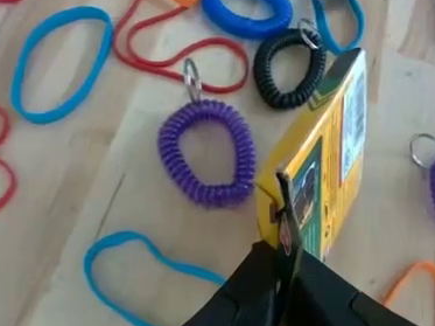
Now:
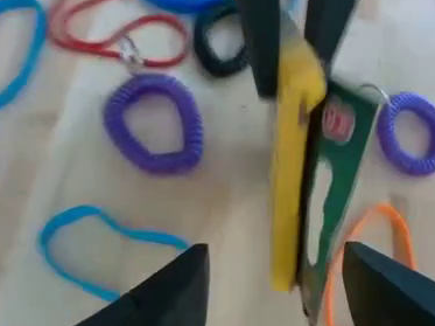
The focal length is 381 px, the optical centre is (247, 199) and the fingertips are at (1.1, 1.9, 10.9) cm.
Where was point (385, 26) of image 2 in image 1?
out of view
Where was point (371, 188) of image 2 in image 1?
[417, 242]
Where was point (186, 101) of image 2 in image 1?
[240, 132]
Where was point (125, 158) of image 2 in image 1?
[175, 186]
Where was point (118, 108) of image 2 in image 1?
[173, 133]
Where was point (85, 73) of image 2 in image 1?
[145, 92]
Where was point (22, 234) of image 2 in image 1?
[68, 252]
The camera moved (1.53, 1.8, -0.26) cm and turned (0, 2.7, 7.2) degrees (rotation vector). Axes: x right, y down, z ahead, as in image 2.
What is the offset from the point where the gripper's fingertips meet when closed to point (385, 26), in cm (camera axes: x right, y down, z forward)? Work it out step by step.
In image 1: out of view, so can't triangulate
Depth ~ 25.9 cm
Right of the camera ~ 9.5 cm
Down from the camera ~ -11.9 cm
From the fingertips = (right, down, depth) - fingertips = (9.5, -11.9, 25.9) - (1.1, 1.9, 10.9) = (8.4, -13.8, 15.0) cm
If I closed now, would that point be between the fingertips? no
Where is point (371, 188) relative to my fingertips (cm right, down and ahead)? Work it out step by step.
In image 1: (417, 242)
Lens distortion: small
Without the rotation = (417, 242) rotated by (0, -2.7, -7.2) degrees = (400, 221)
Shift in y = 221 - 188 = 33 px
Pixels from centre = 221 - 199 = 22 px
Depth = (focal length * move down - pixels from centre * move ahead) / shift = (381 * 1.8 - 22 * (-0.26)) / 33 = (685.8 - (-5.72)) / 33 = 691.52 / 33 = 21.0 cm
Right of the camera = (x - centre x) * depth / focal length = (371 - 247) * 21.0 / 381 = 6.8 cm
Down from the camera = (y - centre y) * depth / focal length = (188 - 199) * 21.0 / 381 = -0.6 cm
From the fingertips = (right, down, depth) - fingertips = (6.8, -0.6, 21.0) - (1.1, 1.9, 10.9) = (5.7, -2.5, 10.1) cm
If I closed now, would that point be between the fingertips? no
